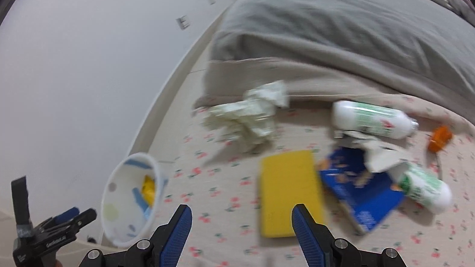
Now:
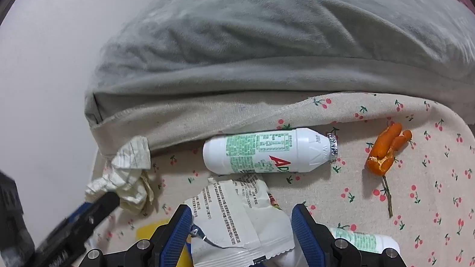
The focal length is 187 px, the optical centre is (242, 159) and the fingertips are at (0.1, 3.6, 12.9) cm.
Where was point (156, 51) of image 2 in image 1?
[312, 25]
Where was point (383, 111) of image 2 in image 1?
[439, 116]
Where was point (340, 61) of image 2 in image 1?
[419, 77]
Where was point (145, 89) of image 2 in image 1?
[300, 48]
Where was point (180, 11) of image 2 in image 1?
[327, 6]
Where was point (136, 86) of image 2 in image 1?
[294, 43]
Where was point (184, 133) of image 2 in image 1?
[322, 90]
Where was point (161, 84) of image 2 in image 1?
[315, 50]
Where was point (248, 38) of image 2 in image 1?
[376, 45]
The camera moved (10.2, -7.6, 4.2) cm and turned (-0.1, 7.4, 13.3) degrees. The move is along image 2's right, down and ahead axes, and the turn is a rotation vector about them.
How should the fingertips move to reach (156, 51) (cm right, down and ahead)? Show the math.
Match in image 1: (312, 25)
Lens distortion: too large to triangulate
Estimated depth ≈ 13.6 cm
Right of the camera ≈ -7.9 cm
Down from the camera ≈ -9.9 cm
Offset = (right, down, depth) − fingertips = (-7.9, -9.9, 13.6) − (0.1, 3.6, 12.9) = (-8.0, -13.5, 0.7) cm
Would the fingertips close on that exact spot? no
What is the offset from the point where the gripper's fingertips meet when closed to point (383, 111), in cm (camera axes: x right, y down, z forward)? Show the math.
Match in image 1: (439, 116)
Lens distortion: too large to triangulate
Estimated depth ≈ 13.1 cm
Right of the camera ≈ 12.9 cm
Down from the camera ≈ -4.4 cm
Offset = (right, down, depth) − fingertips = (12.9, -4.4, 13.1) − (0.1, 3.6, 12.9) = (12.8, -8.0, 0.2) cm
Would the fingertips close on that exact spot? no
